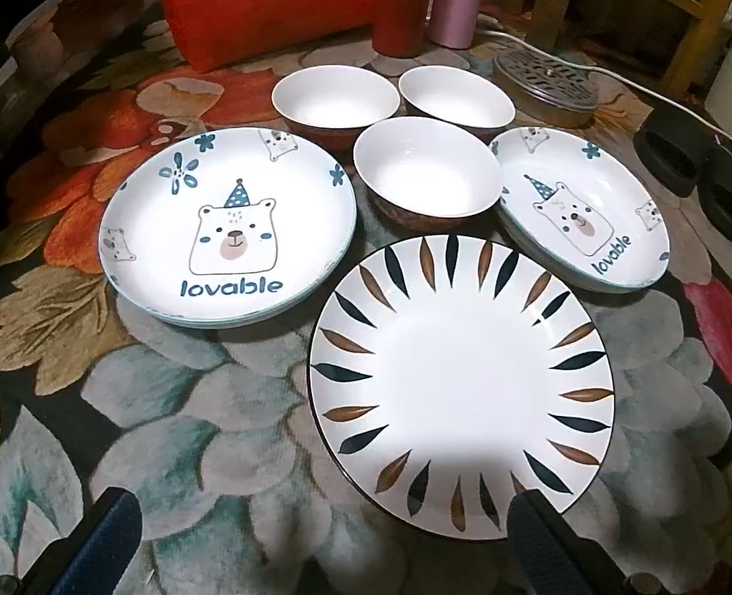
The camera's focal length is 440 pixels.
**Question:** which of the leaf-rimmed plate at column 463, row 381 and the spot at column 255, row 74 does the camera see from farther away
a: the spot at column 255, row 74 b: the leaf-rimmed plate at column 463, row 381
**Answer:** a

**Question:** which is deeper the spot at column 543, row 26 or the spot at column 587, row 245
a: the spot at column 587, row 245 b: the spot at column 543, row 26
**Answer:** b

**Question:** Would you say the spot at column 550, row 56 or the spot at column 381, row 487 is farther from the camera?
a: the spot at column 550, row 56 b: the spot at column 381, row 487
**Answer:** a

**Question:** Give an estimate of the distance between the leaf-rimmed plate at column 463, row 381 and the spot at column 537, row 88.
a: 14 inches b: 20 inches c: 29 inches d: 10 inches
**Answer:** a

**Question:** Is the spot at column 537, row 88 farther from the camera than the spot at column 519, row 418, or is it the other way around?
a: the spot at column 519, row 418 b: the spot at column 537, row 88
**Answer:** b

